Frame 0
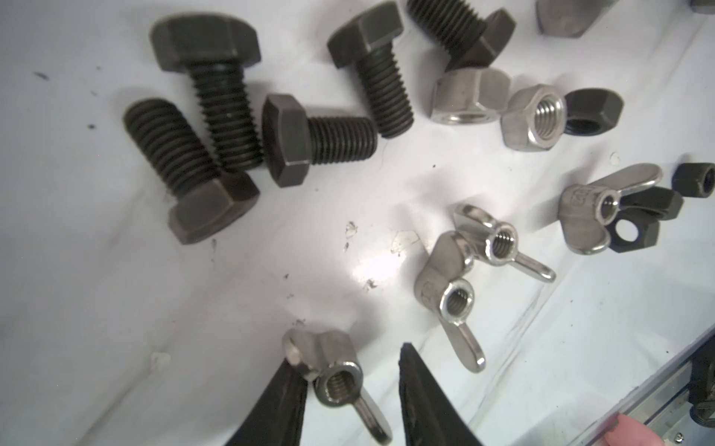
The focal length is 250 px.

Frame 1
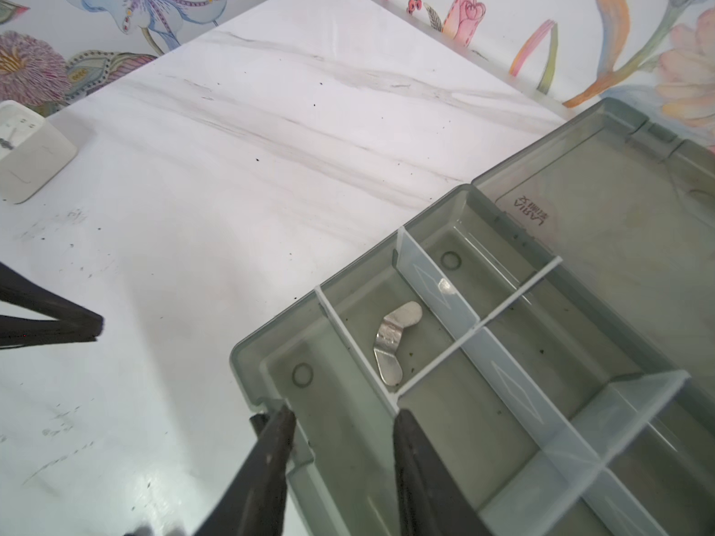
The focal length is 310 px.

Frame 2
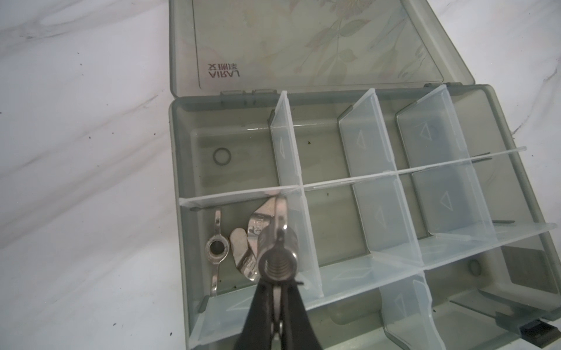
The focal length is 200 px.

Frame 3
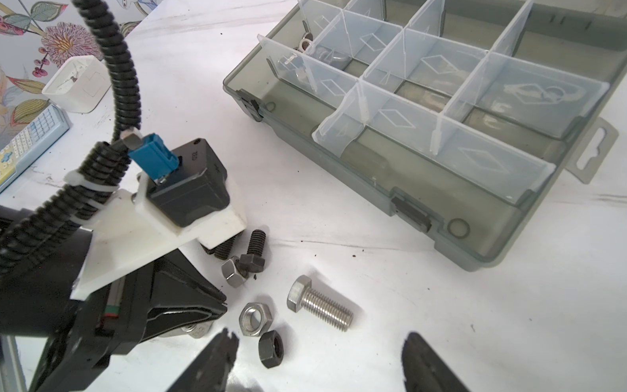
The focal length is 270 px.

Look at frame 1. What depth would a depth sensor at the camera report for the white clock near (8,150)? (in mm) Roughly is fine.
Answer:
Estimated at 288 mm.
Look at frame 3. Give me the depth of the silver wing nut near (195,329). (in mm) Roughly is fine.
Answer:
226 mm, roughly.
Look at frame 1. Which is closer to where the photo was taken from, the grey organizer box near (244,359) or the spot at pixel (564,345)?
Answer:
The closer one is the grey organizer box near (244,359).
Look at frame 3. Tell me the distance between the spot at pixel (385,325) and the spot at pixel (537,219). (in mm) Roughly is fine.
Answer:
Roughly 135 mm in a straight line.
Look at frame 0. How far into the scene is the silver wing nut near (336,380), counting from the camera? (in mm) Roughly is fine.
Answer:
Its depth is about 91 mm.
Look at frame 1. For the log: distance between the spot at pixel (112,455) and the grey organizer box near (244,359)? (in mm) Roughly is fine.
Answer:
They're about 124 mm apart.
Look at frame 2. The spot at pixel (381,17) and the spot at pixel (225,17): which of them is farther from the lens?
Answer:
The spot at pixel (381,17) is further away.
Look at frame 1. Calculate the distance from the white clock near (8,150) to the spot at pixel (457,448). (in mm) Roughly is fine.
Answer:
It's about 484 mm.
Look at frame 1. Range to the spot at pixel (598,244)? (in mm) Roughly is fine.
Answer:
Around 250 mm.
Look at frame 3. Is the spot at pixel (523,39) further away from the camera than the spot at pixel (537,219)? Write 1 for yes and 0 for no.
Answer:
1
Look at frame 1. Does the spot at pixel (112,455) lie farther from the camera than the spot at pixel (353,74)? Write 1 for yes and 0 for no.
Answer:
0
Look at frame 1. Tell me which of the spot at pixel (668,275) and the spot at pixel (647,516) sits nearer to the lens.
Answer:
The spot at pixel (647,516) is in front.
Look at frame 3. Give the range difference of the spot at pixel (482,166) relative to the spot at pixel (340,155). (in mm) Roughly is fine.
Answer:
My estimate is -67 mm.
